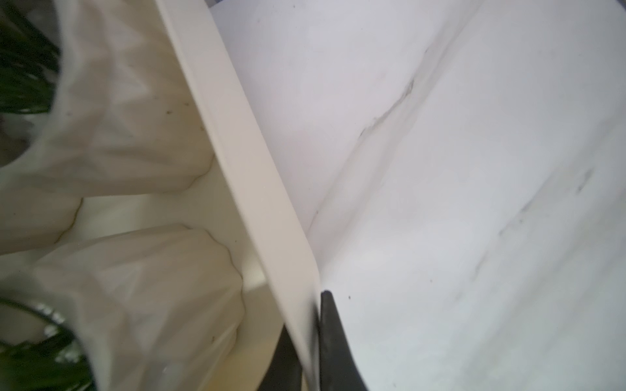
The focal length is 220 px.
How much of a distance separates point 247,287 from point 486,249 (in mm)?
143

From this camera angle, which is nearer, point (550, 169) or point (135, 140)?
point (135, 140)

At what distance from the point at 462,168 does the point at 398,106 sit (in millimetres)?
52

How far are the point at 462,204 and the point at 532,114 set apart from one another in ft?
0.208

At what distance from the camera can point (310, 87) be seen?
0.498ft

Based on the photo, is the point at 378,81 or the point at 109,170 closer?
the point at 109,170

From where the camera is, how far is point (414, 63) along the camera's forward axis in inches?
5.60

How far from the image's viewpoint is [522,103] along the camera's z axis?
0.129 m

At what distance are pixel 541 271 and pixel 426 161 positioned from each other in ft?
0.260

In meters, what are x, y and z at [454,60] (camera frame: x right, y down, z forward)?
(0.094, -0.075, 0.138)

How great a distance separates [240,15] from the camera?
0.169 meters

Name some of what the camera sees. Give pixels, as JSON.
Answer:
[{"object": "storage box", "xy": [237, 163]}, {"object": "pots", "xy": [142, 281]}, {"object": "leaves", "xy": [24, 67]}]

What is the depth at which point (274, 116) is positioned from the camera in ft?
0.504

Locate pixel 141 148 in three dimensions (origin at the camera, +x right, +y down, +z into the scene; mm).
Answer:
(-76, -17, 102)

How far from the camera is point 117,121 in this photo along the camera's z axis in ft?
0.284

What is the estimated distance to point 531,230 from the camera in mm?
120

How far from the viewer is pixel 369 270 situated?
13.2 centimetres
